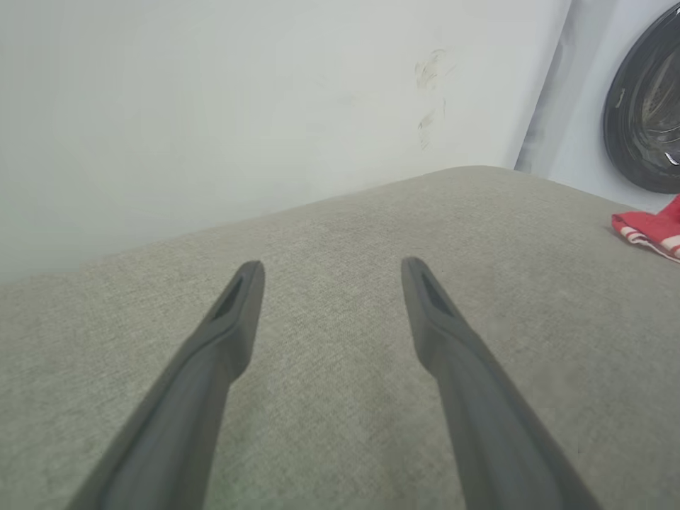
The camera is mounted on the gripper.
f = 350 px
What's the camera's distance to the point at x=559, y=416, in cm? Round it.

About 14 cm.

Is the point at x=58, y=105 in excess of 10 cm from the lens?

Yes

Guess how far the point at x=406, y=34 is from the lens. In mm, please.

It's 535 mm away.

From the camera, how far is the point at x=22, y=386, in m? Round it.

The depth is 0.14 m.

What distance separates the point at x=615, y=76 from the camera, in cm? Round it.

Depth: 68 cm.

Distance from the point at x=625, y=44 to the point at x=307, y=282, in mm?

Around 855 mm, point to point.

